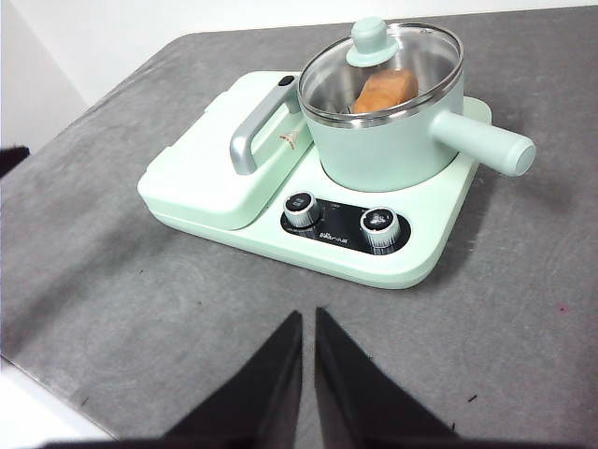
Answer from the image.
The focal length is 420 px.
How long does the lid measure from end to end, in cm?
15.5
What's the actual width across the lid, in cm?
9.3
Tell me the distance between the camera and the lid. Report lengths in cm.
39.8
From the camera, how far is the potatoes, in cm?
38.2
